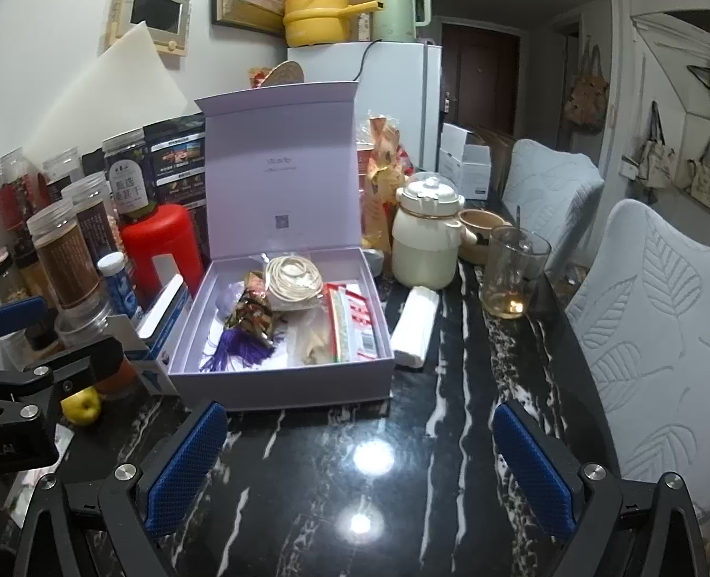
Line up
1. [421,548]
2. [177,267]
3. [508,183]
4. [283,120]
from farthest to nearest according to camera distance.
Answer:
[508,183] > [283,120] > [177,267] > [421,548]

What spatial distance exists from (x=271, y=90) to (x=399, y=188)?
22.6cm

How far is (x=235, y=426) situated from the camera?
0.288 m

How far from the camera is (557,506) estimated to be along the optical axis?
5.8cm

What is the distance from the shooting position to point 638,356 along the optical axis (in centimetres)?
29.6

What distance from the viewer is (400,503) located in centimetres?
22.5

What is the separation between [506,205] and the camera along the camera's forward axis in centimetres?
83.3

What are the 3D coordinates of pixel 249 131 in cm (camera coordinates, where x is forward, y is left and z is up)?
(41.6, 15.3, 22.8)

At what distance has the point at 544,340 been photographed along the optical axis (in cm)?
38.2

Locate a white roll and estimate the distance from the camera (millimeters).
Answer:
[415,328], 377 millimeters

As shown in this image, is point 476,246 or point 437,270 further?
point 476,246

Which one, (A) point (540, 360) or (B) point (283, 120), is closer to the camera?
(A) point (540, 360)

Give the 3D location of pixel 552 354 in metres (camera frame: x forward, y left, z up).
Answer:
(0.360, -0.256, -0.083)

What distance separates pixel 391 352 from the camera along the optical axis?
0.969ft

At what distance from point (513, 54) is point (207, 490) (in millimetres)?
4196

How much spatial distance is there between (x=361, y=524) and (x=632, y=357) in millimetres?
387

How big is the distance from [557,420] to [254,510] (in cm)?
31.2

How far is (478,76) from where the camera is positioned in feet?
9.651
